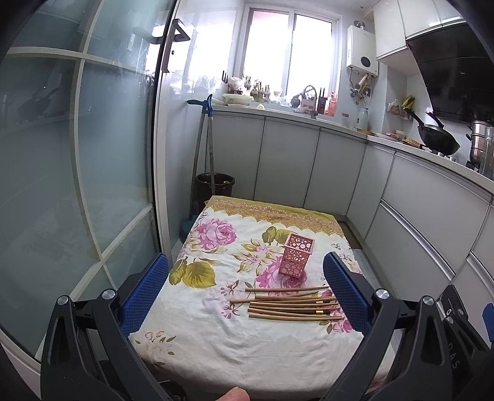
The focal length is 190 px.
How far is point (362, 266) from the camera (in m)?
1.002
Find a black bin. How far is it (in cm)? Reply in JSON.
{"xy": [220, 185], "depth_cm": 114.0}
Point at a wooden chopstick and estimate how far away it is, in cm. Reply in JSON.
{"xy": [321, 287], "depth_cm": 46.8}
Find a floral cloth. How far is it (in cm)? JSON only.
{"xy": [232, 250], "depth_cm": 58.6}
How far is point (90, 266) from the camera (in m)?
0.242
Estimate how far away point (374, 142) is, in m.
1.088
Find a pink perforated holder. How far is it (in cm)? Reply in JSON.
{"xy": [297, 263], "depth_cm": 48.2}
